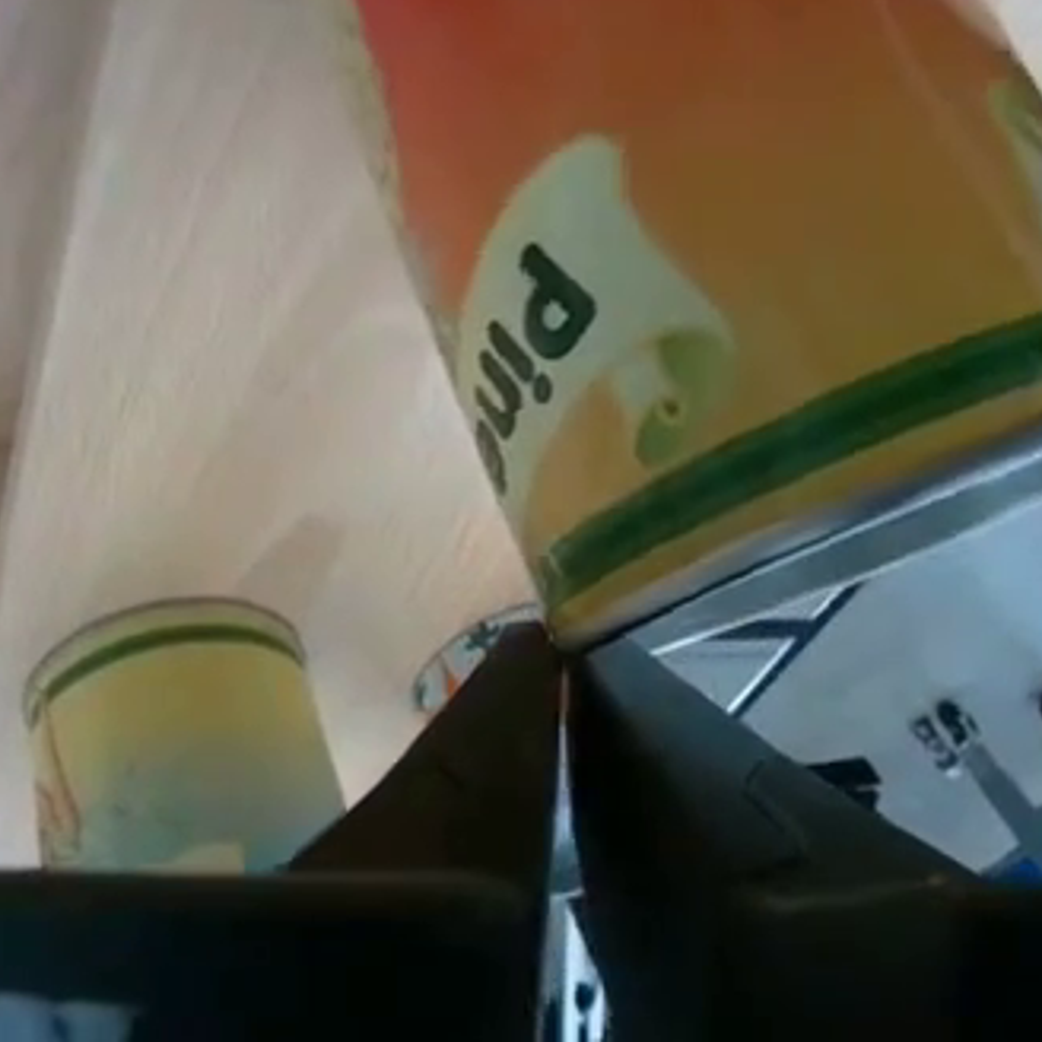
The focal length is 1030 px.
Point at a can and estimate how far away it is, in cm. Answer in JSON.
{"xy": [182, 767], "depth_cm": 20.6}
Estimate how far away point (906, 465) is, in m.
0.072
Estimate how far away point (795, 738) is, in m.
2.739
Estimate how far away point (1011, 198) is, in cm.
7.7
